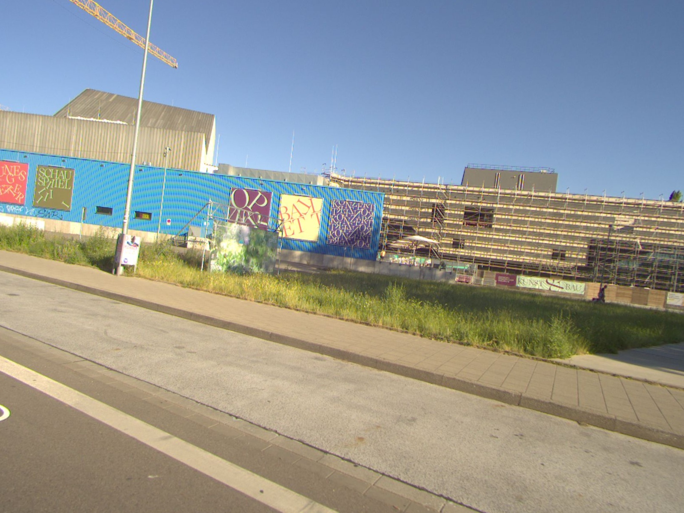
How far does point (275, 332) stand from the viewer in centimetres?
738

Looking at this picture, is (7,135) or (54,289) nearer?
(54,289)

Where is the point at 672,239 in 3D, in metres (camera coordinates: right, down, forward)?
(60.50, -3.01, 79.49)

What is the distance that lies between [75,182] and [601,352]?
50.1 m

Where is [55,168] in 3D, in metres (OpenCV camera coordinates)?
(-30.85, -9.07, 44.64)

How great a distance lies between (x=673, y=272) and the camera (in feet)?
253

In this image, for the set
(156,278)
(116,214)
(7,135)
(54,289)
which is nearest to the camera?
(54,289)

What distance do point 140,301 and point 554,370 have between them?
8121 mm

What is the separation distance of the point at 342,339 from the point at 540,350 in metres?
3.68

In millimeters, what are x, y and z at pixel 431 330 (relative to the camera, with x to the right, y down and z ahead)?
(1864, 1488, 8883)

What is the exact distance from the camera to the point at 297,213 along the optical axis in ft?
142

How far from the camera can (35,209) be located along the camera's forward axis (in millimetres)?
44733

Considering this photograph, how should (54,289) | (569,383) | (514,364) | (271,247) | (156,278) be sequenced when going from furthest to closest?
(271,247), (156,278), (54,289), (514,364), (569,383)

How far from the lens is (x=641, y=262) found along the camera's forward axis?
3131 inches

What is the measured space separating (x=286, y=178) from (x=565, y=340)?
43.8 m

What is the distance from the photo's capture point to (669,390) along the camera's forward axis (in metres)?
6.59

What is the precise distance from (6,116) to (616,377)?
85.8 meters

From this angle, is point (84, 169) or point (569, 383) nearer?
point (569, 383)

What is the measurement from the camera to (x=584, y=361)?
7888 millimetres

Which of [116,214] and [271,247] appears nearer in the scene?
[271,247]

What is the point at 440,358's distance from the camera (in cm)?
687

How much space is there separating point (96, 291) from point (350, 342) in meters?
6.40

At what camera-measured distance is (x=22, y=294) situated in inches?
346
